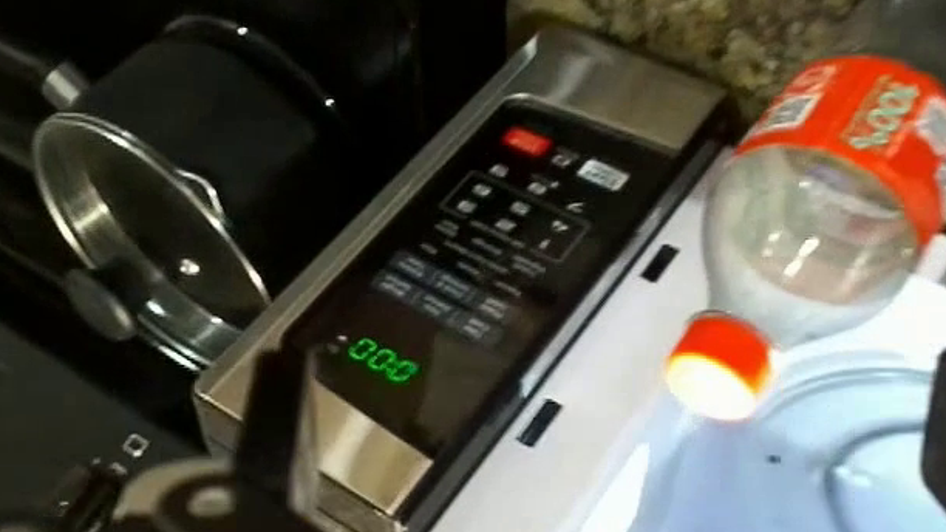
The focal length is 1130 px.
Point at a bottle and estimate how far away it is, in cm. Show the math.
Pixel: (846, 170)
Edges: (761, 117), (923, 248)
Size in pixels = sqrt((923 - 761)^2 + (248 - 117)^2) = 208 px
Physical size: about 7.1 cm
Depth = focal length * physical size / size in pixels = 1130 * 7.1 / 208 = 38.6 cm
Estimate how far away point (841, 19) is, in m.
0.49
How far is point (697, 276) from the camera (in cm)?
49.9
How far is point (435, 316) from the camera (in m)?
0.46
